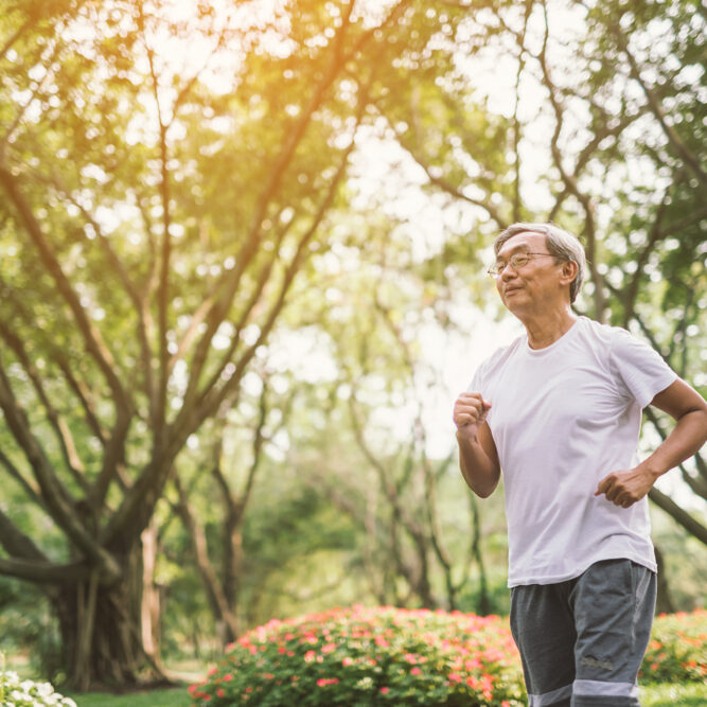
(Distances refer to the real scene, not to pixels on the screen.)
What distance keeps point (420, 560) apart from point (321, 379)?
544 cm

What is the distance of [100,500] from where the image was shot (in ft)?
42.8

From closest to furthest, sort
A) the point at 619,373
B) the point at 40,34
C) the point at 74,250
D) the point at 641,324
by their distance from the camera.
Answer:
the point at 619,373 → the point at 40,34 → the point at 641,324 → the point at 74,250

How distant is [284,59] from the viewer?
9219 mm

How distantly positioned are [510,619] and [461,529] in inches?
1189

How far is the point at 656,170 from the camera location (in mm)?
10031

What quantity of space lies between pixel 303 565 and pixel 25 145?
838 inches

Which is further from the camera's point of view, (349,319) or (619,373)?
(349,319)

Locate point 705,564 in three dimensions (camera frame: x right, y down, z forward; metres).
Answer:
(15.43, 9.25, 35.31)

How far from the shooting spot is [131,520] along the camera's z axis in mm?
12328

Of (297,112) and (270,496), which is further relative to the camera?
(270,496)

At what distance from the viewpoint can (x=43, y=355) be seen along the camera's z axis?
13773 millimetres

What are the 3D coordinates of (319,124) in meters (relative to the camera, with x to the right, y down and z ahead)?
(-0.48, -3.27, 11.49)

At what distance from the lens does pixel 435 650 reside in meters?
6.70

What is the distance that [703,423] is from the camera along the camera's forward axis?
2262mm

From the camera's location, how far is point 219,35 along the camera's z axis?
8469 millimetres

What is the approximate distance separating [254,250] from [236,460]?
59.2 ft

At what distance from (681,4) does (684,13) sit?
10 cm

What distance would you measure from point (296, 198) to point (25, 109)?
175 inches

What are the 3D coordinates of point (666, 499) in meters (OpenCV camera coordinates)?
(2.64, 1.23, 6.79)

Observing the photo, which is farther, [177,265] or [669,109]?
[177,265]

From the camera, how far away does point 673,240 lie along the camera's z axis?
10195 millimetres

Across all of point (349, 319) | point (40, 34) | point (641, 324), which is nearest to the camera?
point (40, 34)
